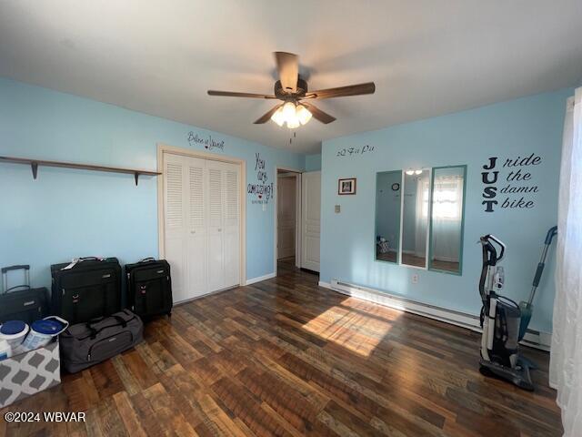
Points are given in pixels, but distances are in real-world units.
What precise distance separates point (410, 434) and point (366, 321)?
1384mm

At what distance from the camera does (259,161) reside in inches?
160

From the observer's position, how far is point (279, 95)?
181 centimetres

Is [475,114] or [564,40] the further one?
[475,114]

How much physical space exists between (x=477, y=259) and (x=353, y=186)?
177 cm

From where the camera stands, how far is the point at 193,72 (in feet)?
6.23

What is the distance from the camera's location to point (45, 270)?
7.34 feet

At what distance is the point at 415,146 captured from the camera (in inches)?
117

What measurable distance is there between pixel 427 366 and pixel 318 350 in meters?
0.95

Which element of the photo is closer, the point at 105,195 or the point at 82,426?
the point at 82,426

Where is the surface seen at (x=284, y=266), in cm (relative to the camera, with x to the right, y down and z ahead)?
(-16, 109, 530)

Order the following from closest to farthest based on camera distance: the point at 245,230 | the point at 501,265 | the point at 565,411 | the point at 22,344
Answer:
the point at 565,411 → the point at 22,344 → the point at 501,265 → the point at 245,230

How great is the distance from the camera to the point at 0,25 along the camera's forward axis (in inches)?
55.2

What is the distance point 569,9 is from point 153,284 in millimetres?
3914

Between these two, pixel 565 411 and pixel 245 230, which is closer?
pixel 565 411

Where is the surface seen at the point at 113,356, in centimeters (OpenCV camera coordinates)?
(-161, 125, 210)

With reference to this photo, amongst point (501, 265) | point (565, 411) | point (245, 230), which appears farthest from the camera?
point (245, 230)

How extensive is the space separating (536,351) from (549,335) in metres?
0.20

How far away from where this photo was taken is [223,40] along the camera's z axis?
1.53 metres

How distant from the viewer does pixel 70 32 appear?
4.80 ft

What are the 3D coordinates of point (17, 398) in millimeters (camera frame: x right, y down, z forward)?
(-1908, 1254, 1625)

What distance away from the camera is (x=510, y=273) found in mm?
2436

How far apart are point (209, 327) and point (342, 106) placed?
112 inches
